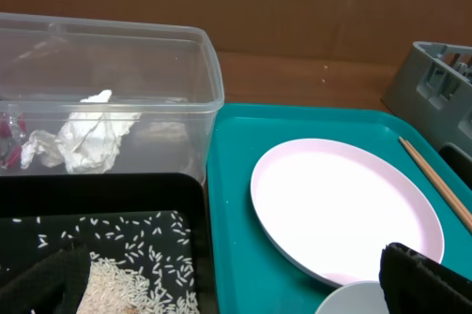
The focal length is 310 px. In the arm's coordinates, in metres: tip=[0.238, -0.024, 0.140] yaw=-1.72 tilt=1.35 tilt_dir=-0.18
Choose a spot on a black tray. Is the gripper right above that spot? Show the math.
Black tray: pixel (59, 198)
Going straight down, the gripper lands: below the picture
Gap right in the picture ≈ -0.131 m
Gap up in the picture ≈ 0.119 m
Picture right, in the arm's axes = (cos(yaw), sin(yaw)) = (cos(-1.72), sin(-1.72)) = (-0.149, -0.989)
Picture up, in the arm's axes = (-sin(yaw), cos(yaw)) = (0.989, -0.149)
Move = gap right × picture right + gap up × picture up = -0.131 × (-0.149, -0.989) + 0.119 × (0.989, -0.149) = (0.137, 0.112) m
Goal = tip + move = (0.238, -0.024) + (0.137, 0.112) = (0.375, 0.088) m
Length of the move = √(0.137² + 0.112²) = 0.177 m
Lined up (within 0.02 m)? 0.177 ≥ 0.02, so no
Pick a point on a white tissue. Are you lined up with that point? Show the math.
White tissue: pixel (83, 146)
Going straight down, the gripper lands: below the picture
Gap right in the picture ≈ -0.117 m
Gap up in the picture ≈ 0.148 m
Picture right, in the arm's axes = (cos(yaw), sin(yaw)) = (cos(-1.72), sin(-1.72)) = (-0.149, -0.989)
Picture up, in the arm's axes = (-sin(yaw), cos(yaw)) = (0.989, -0.149)
Move = gap right × picture right + gap up × picture up = -0.117 × (-0.149, -0.989) + 0.148 × (0.989, -0.149) = (0.164, 0.094) m
Goal = tip + move = (0.238, -0.024) + (0.164, 0.094) = (0.402, 0.070) m
Length of the move = √(0.164² + 0.094²) = 0.189 m
Lined up (within 0.02 m)? 0.189 ≥ 0.02, so no
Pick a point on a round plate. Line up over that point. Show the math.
Round plate: pixel (339, 203)
Going straight down, the gripper lands: below the picture
Gap right in the picture ≈ 0.131 m
Gap up in the picture ≈ 0.161 m
Picture right, in the arm's axes = (cos(yaw), sin(yaw)) = (cos(-1.72), sin(-1.72)) = (-0.149, -0.989)
Picture up, in the arm's axes = (-sin(yaw), cos(yaw)) = (0.989, -0.149)
Move = gap right × picture right + gap up × picture up = 0.131 × (-0.149, -0.989) + 0.161 × (0.989, -0.149) = (0.140, -0.154) m
Goal = tip + move = (0.238, -0.024) + (0.140, -0.154) = (0.378, -0.178) m
Length of the move = √(0.140² + (-0.154)²) = 0.208 m
Lined up before the move (within 0.02 m)? 0.208 ≥ 0.02, so no
